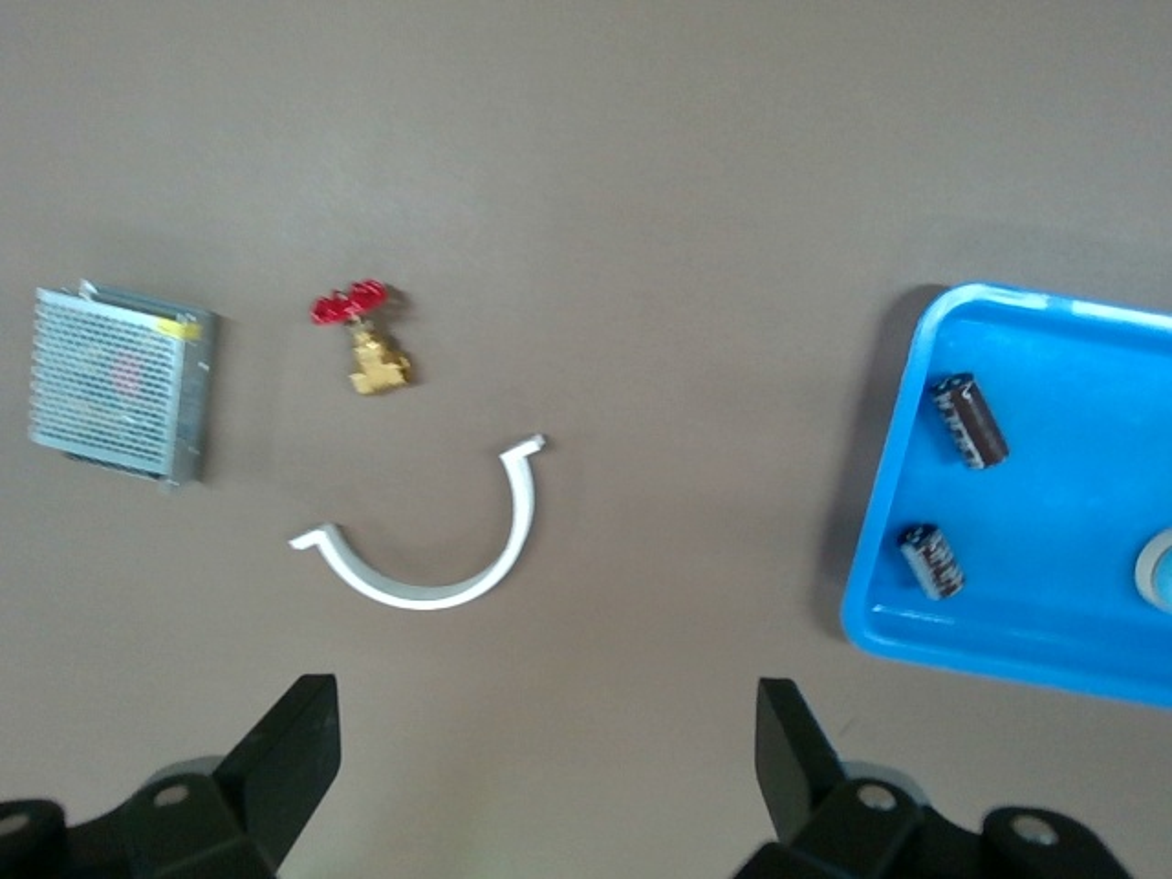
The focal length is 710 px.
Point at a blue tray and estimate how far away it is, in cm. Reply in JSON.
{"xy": [1048, 530], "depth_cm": 50.7}
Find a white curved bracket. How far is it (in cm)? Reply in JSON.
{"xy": [392, 594], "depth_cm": 52.5}
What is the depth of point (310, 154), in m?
0.480
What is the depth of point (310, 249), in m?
0.494
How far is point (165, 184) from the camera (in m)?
0.490
